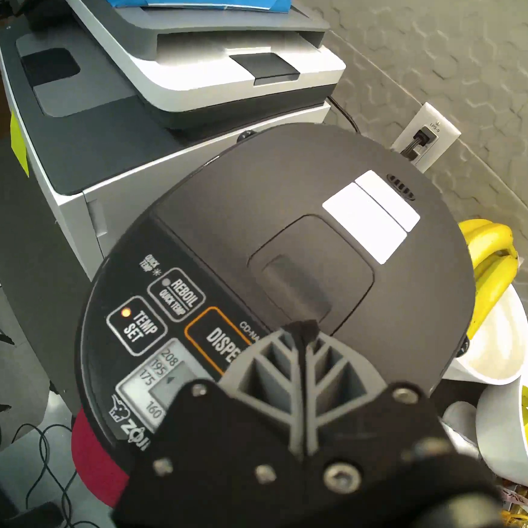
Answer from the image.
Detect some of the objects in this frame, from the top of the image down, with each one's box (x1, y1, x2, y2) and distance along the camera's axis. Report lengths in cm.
- white plug-in device: [391, 102, 461, 172], 45.2 cm
- black power plug: [400, 126, 438, 160], 42.6 cm
- yellow banana: [458, 219, 491, 236], 40.1 cm
- yellow banana: [465, 223, 517, 269], 37.4 cm
- yellow banana: [467, 256, 518, 340], 36.4 cm

